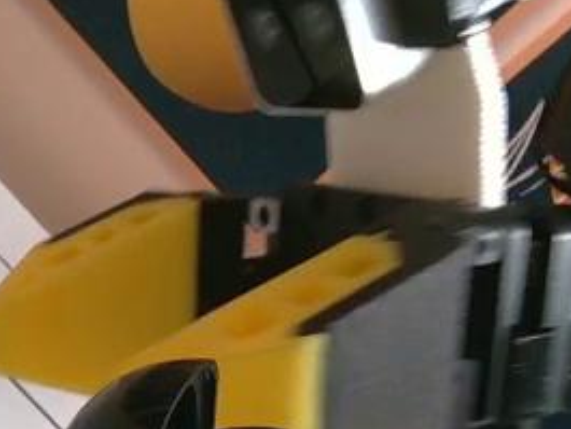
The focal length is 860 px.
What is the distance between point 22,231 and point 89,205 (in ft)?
0.37

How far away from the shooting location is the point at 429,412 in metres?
0.15

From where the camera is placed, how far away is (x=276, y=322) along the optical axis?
0.468 feet

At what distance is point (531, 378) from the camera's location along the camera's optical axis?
178 millimetres

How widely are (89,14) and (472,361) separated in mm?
620

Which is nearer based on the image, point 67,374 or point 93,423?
point 93,423

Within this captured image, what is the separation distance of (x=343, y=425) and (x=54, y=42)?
25.63 inches

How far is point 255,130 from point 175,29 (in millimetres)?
104

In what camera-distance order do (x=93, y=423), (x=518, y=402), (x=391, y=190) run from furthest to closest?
(x=391, y=190)
(x=518, y=402)
(x=93, y=423)

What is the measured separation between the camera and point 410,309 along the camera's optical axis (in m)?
0.15

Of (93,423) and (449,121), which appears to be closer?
(93,423)

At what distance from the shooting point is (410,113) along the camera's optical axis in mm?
200

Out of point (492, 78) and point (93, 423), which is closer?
point (93, 423)

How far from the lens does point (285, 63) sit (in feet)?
0.67

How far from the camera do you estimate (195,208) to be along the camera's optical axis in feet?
0.70

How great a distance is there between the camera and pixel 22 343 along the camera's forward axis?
187 millimetres

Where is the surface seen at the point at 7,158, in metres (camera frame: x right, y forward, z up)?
(-0.244, 0.748, 0.048)

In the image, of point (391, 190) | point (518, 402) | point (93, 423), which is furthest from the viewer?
point (391, 190)

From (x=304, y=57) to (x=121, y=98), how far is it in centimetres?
55.7

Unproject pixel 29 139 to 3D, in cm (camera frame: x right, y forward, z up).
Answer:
(-22.3, 74.4, 6.4)

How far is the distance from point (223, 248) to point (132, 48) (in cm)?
54.0

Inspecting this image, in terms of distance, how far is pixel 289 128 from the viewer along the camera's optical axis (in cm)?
72.5

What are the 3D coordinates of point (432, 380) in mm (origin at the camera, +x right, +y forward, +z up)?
(26, 152, -30)
